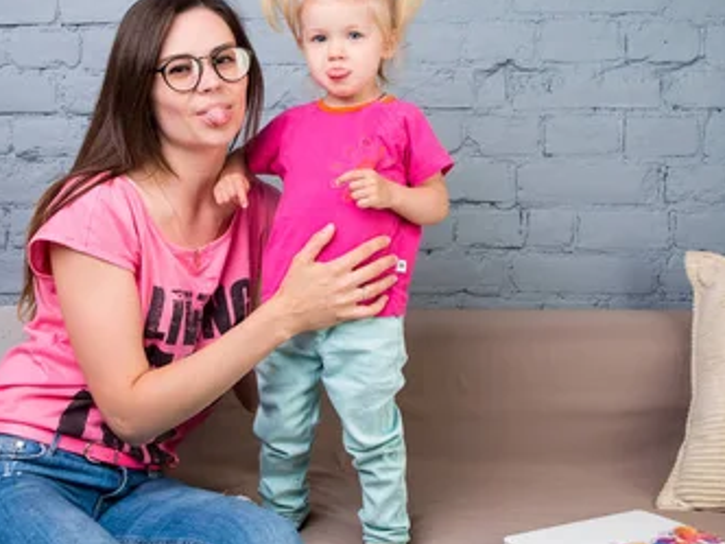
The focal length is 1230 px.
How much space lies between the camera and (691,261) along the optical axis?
238 centimetres

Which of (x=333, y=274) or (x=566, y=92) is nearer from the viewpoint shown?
(x=333, y=274)

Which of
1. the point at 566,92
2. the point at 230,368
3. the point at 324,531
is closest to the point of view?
the point at 230,368

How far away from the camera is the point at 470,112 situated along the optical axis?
8.46 ft

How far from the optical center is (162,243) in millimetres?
1903

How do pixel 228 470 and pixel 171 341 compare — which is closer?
pixel 171 341

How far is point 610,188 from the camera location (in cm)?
261

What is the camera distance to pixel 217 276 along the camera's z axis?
6.55 ft

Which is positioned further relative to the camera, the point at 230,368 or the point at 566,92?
the point at 566,92

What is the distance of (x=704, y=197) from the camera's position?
2607 millimetres

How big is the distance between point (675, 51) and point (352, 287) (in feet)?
3.42

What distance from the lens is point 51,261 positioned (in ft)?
6.14

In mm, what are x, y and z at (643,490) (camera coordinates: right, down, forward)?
(517, 402, 2318)

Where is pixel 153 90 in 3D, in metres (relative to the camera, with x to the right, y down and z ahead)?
(-0.33, -0.28, 1.91)

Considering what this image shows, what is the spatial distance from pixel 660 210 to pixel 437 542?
0.93m

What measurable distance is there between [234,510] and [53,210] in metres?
0.52

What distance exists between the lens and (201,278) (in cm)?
197

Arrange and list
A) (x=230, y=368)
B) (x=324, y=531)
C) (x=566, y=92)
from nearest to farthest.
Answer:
(x=230, y=368), (x=324, y=531), (x=566, y=92)

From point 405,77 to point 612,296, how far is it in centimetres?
64

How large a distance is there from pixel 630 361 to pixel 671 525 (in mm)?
454

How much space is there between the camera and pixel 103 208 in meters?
1.84

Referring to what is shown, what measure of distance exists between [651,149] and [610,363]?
47 cm

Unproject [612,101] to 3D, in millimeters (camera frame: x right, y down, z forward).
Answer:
(521, -356, 2577)
